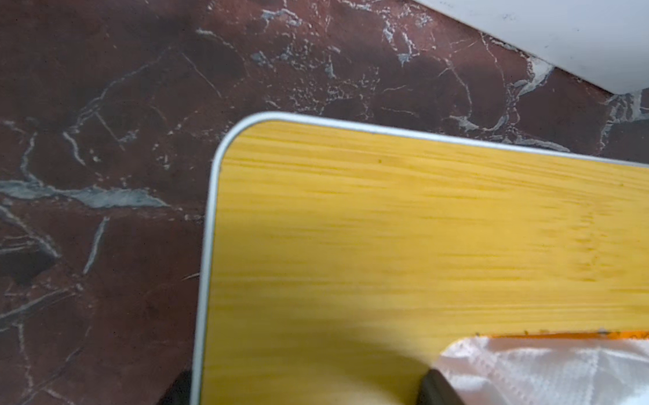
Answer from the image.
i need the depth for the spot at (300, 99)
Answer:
I'd say 19.0 cm.
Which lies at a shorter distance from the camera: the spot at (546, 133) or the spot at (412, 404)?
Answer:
That would be the spot at (412, 404).
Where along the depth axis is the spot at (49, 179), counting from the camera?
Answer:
The depth is 15.0 cm.
